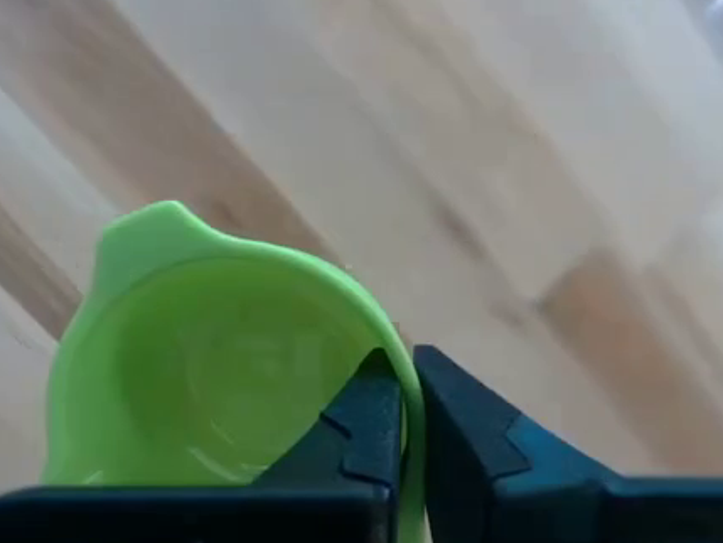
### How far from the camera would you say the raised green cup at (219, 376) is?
120 mm.

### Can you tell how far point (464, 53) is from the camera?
197 mm.

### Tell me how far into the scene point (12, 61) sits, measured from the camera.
170 mm.

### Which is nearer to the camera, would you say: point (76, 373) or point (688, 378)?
Point (76, 373).

